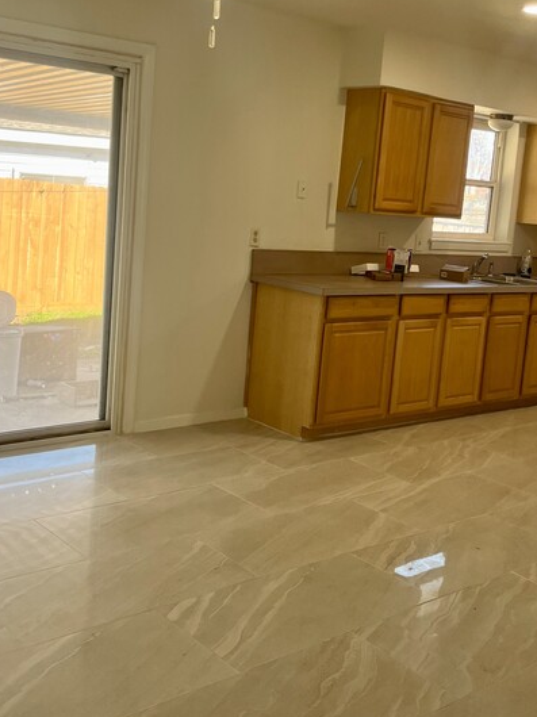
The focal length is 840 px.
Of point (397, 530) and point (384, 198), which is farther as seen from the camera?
point (384, 198)

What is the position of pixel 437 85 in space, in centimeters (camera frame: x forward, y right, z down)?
(526, 109, -175)

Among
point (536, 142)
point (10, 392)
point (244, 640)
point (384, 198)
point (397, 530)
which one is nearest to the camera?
point (244, 640)

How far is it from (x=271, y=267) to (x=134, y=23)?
164 centimetres

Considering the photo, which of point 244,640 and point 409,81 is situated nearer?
point 244,640

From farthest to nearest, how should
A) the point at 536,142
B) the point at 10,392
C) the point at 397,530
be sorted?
the point at 536,142 → the point at 10,392 → the point at 397,530

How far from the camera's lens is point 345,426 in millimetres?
5010

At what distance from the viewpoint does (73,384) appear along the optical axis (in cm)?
465

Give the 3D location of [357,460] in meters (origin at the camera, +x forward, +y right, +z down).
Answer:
(4.59, 0.48, 0.55)

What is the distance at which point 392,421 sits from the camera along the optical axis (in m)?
5.28

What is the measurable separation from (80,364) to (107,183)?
1.01 meters

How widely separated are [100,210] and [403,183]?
6.45 feet

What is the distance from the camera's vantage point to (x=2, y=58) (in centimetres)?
396

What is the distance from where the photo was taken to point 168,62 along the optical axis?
174 inches

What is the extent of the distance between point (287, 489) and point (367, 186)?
2098 mm

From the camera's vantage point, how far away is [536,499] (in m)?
4.19

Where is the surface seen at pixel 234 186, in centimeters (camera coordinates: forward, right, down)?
(484, -20, -101)

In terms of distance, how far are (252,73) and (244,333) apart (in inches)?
60.8

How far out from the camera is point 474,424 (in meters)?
5.55

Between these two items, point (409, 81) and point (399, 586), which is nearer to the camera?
point (399, 586)

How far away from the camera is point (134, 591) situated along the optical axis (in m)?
2.97

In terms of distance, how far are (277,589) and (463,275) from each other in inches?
130

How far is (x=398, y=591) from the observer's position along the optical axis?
10.3ft
